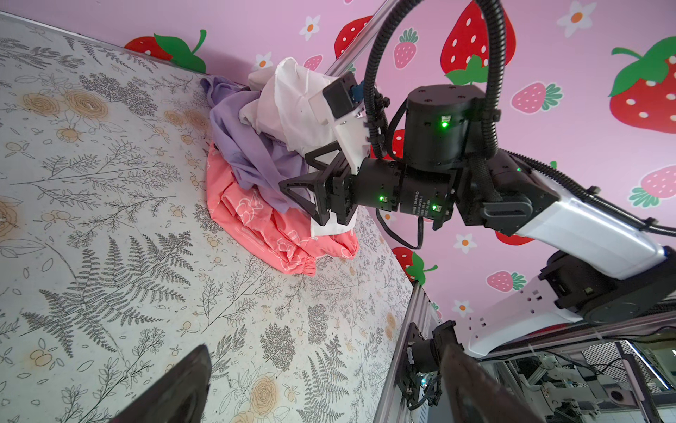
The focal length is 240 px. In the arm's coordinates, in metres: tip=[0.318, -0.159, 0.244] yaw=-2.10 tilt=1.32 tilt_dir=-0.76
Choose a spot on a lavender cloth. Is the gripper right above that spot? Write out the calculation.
Lavender cloth: pixel (261, 160)
Going straight down, the gripper lands at: (157, 420)
Offset right in the image ≈ -0.009 m (measured parallel to the ground, though from here the point appears right of the landing spot)
Offset up in the image ≈ 0.273 m
Image right, in the arm's axes = (cos(yaw), sin(yaw)) = (cos(-2.10), sin(-2.10)) = (-0.505, -0.863)
Image up, in the arm's axes = (-sin(yaw), cos(yaw)) = (0.863, -0.505)
Move = offset right × image right + offset up × image up = -0.009 × (-0.505, -0.863) + 0.273 × (0.863, -0.505) = (0.240, -0.130) m
Target = tip + move = (0.318, -0.159) + (0.240, -0.130) = (0.558, -0.289) m
Distance to move = √(0.240² + (-0.130)²) = 0.273 m
Lined up (within 0.02 m)? 0.273 ≥ 0.02, so no
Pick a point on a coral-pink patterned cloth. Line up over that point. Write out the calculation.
Coral-pink patterned cloth: pixel (273, 234)
Going straight down, the gripper lands at: (157, 420)
Offset right in the image ≈ 0.061 m
Offset up in the image ≈ 0.222 m
Image right, in the arm's axes = (cos(yaw), sin(yaw)) = (cos(-2.10), sin(-2.10)) = (-0.505, -0.863)
Image up, in the arm's axes = (-sin(yaw), cos(yaw)) = (0.863, -0.505)
Move = offset right × image right + offset up × image up = 0.061 × (-0.505, -0.863) + 0.222 × (0.863, -0.505) = (0.161, -0.165) m
Target = tip + move = (0.318, -0.159) + (0.161, -0.165) = (0.479, -0.324) m
Distance to move = √(0.161² + (-0.165)²) = 0.231 m
Lined up already (within 0.02 m)? 0.231 ≥ 0.02, so no
